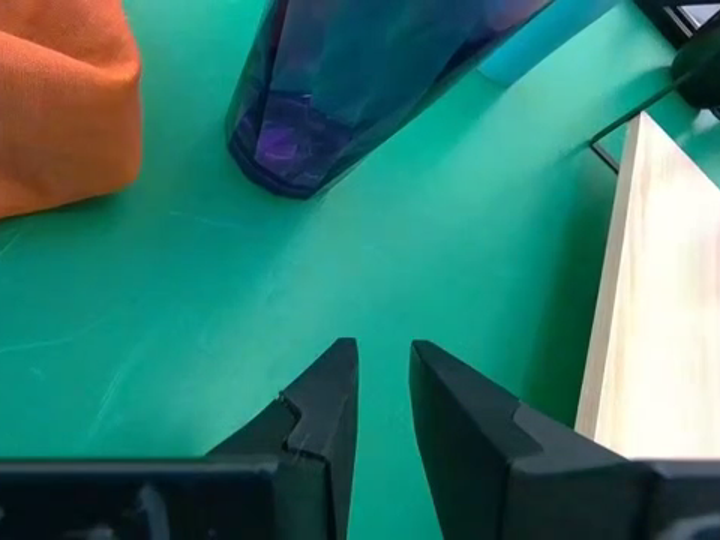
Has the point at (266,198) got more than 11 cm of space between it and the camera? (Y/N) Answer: Y
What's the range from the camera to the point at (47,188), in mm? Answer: 160 mm
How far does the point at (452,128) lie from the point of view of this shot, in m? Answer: 0.305 m
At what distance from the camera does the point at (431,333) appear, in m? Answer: 0.230 m
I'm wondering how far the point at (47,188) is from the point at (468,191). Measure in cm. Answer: 21.2 cm
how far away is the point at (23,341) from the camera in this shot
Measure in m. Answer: 0.148 m
